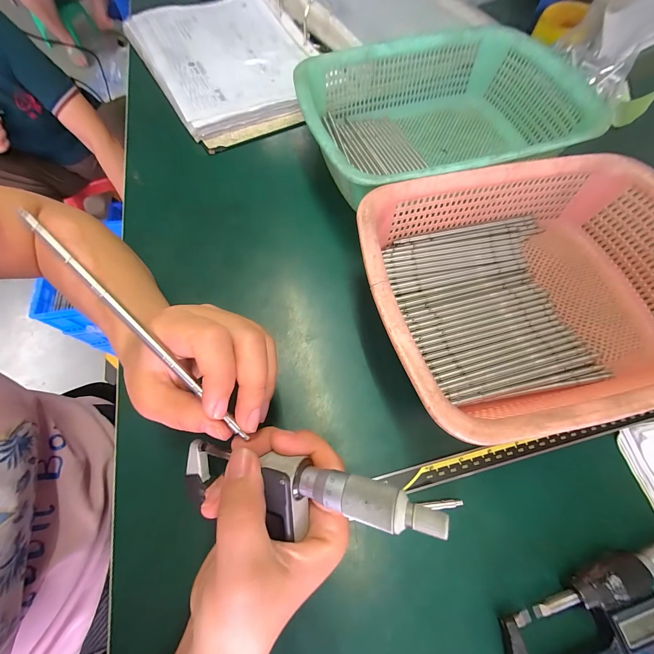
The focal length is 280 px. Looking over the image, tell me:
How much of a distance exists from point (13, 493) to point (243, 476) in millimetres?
180

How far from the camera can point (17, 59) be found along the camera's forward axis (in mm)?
607

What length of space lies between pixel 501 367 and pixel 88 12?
2.274m

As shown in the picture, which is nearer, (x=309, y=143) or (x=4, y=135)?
(x=309, y=143)

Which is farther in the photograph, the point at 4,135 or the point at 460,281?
the point at 4,135

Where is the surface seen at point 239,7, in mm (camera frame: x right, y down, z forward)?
(-147, -536, 470)

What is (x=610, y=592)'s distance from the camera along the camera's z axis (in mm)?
181

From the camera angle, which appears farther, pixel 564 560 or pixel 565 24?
pixel 565 24

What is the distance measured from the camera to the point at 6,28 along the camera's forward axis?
583 millimetres

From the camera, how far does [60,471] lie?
24.0 cm

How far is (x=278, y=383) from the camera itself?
25.1 cm

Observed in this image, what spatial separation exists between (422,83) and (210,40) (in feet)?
1.090

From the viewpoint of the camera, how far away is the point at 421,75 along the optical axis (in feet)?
1.207

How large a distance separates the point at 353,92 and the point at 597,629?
561 millimetres

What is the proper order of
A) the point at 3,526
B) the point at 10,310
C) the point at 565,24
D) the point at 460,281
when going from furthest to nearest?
the point at 10,310, the point at 565,24, the point at 460,281, the point at 3,526

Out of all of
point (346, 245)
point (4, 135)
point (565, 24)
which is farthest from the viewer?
point (4, 135)

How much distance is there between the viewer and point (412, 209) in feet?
0.876

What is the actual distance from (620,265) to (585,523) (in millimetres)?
252

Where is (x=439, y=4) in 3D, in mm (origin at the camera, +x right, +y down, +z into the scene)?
(217, -622, 540)

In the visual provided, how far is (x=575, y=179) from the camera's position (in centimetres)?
27.9

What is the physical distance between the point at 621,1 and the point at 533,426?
0.663m

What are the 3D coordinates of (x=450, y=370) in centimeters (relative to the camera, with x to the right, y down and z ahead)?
(10.5, 3.7, 23.7)

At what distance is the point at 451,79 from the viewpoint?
1.245 ft
